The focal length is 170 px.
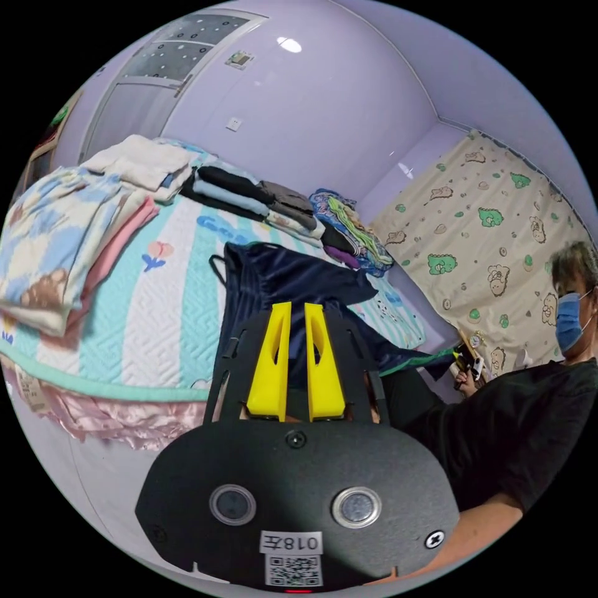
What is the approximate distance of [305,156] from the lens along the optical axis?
150.0 cm

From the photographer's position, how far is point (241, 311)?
353 millimetres

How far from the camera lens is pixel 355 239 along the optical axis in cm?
146.3

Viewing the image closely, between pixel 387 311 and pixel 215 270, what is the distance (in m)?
1.221

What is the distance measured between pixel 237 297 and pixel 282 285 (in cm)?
17.4

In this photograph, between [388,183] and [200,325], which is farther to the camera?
[388,183]

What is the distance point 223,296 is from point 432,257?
1.778 metres

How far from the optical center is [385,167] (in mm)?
1764

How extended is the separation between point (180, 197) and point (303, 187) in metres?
1.672

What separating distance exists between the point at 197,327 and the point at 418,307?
184.8 centimetres

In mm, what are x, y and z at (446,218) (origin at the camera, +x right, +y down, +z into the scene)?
(1443, -837, 1238)

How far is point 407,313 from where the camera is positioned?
150.8cm

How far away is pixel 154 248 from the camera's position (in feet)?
0.951

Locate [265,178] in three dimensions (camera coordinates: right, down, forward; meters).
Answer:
(-0.373, -1.308, 1.545)

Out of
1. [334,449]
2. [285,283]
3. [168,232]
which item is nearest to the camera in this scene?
[334,449]

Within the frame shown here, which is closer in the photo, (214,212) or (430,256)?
(214,212)

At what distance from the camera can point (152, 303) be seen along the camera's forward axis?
0.765 feet

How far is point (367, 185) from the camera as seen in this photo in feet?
6.373

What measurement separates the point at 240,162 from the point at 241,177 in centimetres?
97.9

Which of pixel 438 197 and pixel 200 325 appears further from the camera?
pixel 438 197

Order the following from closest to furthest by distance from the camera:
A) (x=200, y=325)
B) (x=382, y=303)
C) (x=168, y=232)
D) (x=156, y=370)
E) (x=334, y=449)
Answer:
(x=334, y=449), (x=156, y=370), (x=200, y=325), (x=168, y=232), (x=382, y=303)

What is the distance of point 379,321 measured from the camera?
3.080ft

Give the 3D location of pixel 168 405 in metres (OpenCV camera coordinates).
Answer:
(-0.226, 0.174, 0.217)
